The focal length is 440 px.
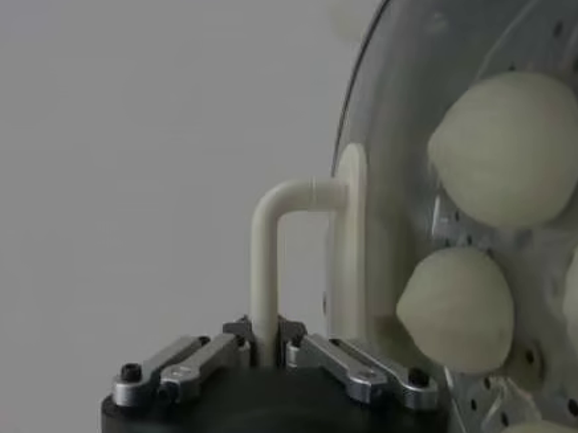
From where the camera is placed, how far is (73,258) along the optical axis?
1.636ft

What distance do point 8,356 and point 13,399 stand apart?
0.048 m

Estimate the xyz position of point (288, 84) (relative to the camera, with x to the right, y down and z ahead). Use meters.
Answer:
(-0.002, -0.172, 0.571)

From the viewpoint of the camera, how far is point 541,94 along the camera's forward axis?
0.204 m

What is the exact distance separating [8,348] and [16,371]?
2.8 cm

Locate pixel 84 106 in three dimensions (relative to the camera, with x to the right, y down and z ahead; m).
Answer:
(-0.261, -0.140, 0.531)

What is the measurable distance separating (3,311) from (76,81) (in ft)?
0.979

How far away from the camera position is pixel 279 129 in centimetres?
56.0

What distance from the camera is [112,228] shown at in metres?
0.511

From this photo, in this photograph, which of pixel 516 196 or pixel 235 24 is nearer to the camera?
pixel 516 196

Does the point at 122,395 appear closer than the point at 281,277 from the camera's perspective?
Yes

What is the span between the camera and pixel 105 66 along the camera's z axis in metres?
0.544

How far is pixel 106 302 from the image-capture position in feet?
1.628

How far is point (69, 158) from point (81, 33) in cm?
17.0

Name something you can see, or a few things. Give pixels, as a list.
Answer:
- glass lid (390, 65)

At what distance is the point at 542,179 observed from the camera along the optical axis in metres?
0.200

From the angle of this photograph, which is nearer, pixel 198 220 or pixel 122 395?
pixel 122 395

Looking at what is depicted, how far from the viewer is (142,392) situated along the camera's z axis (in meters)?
0.141
